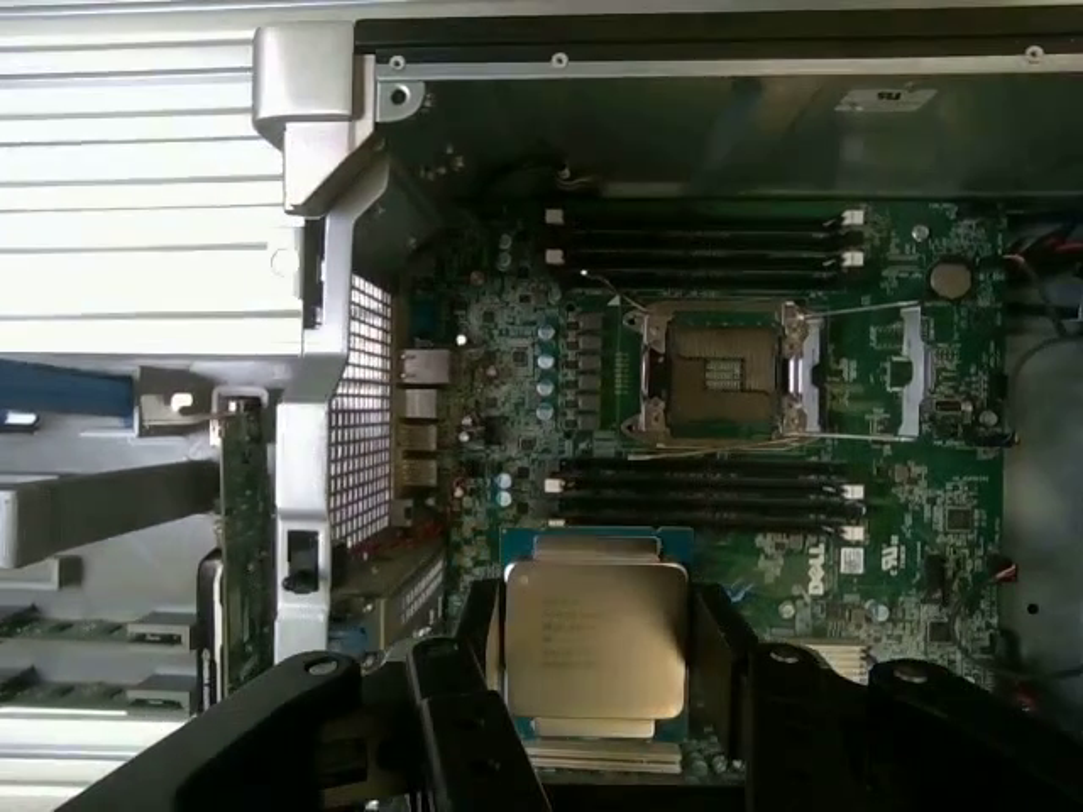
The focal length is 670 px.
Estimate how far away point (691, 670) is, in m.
0.137
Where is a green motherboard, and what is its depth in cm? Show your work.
Location: (843, 511)
Endpoints: (438, 439), (1005, 442)
Size in the image = √((1005 − 438)² + (442 − 439)²) = 567 px
Real size ≈ 28.8 cm
Distance = focal length × real size ÷ size in the image = 670 × 28.8 ÷ 567 = 34.0 cm
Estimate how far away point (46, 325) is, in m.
0.394
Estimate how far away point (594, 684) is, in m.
0.137
